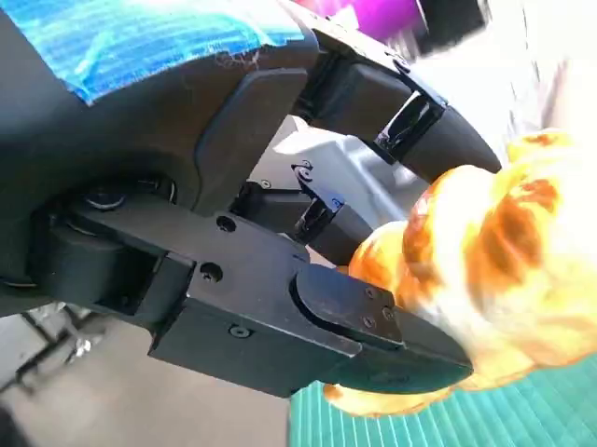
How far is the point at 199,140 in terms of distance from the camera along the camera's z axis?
6.6cm

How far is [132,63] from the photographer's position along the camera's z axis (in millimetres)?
52

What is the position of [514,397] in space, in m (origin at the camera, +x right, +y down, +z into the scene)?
(0.154, 0.122, 0.257)

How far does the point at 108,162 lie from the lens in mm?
58

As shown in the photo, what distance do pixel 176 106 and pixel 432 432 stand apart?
11.43 inches

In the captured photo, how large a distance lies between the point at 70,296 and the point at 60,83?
36 millimetres

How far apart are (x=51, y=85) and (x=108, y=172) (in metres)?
0.015

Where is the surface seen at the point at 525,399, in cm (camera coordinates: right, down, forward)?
(15.9, 12.2, 25.3)

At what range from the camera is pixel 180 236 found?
0.063 metres

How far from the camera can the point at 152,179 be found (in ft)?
0.216

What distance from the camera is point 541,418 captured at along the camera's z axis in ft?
0.780

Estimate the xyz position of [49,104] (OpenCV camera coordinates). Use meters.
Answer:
(-0.033, -0.016, 0.048)

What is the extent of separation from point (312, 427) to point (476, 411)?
0.135 m

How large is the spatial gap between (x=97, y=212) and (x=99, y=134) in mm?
12

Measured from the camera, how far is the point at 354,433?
29.1 cm

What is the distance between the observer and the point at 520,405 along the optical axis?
0.825ft

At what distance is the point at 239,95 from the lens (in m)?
0.064

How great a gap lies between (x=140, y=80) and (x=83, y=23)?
11 millimetres
